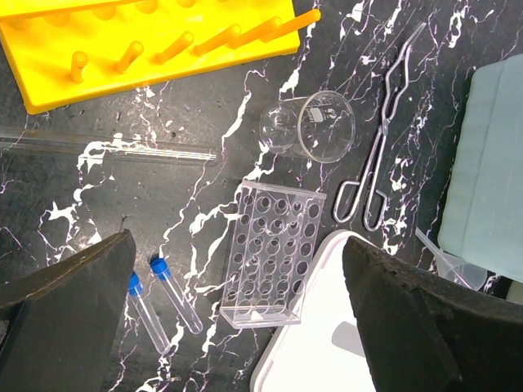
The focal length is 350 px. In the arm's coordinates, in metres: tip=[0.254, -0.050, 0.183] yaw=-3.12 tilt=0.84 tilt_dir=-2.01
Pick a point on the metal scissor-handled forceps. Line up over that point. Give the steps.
Metal scissor-handled forceps: at (383, 139)
Where the gripper would land: (148, 193)
Error right in the image ≈ 0.268 m
Error up in the image ≈ 0.049 m
Image right, in the arm's axes = (cos(yaw), sin(yaw)) = (cos(-3.12), sin(-3.12)) = (-1.000, -0.022)
Image up, in the arm's axes = (-sin(yaw), cos(yaw)) = (0.022, -1.000)
Move = error right * image right + error up * image up = 0.268 * (-1.000, -0.022) + 0.049 * (0.022, -1.000) = (-0.267, -0.055) m
New position = tip + move = (0.254, -0.050) + (-0.267, -0.055) = (-0.013, -0.105) m
Length of the move = sqrt((-0.267)^2 + (-0.055)^2) = 0.273 m
Lined up before moving (within 0.02 m)? 0.273 >= 0.02, so no
